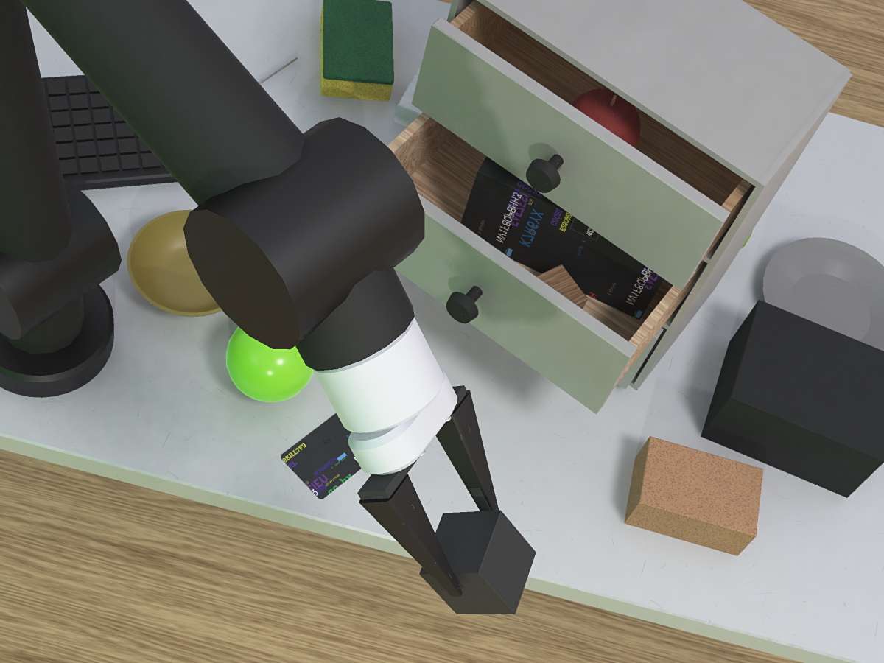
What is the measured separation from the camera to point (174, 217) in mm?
1298

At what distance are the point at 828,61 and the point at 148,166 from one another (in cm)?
62.1

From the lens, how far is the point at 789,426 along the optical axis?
49.30 inches

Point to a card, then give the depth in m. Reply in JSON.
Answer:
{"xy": [323, 457], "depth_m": 1.233}

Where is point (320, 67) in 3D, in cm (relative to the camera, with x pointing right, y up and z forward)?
(-12.4, 26.9, 145.0)

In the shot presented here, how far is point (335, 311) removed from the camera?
2.560 ft

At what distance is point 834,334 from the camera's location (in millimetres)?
1304

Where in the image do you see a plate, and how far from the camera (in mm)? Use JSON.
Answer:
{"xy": [829, 287], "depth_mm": 1428}

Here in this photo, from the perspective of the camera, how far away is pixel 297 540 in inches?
85.49

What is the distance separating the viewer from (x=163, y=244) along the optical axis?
51.26 inches

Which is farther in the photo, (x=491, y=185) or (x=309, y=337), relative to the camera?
(x=491, y=185)

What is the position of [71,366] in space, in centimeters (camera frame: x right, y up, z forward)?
(-31.2, -2.9, 119.6)

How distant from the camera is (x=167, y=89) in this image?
76.6 centimetres

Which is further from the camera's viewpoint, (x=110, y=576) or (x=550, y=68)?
(x=110, y=576)

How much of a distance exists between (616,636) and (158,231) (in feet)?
3.859

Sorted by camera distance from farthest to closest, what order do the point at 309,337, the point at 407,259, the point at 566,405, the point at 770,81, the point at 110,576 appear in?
1. the point at 110,576
2. the point at 566,405
3. the point at 407,259
4. the point at 770,81
5. the point at 309,337

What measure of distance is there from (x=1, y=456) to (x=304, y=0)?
99.4 cm

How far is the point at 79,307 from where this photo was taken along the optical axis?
1.181 m

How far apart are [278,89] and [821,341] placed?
0.586 m
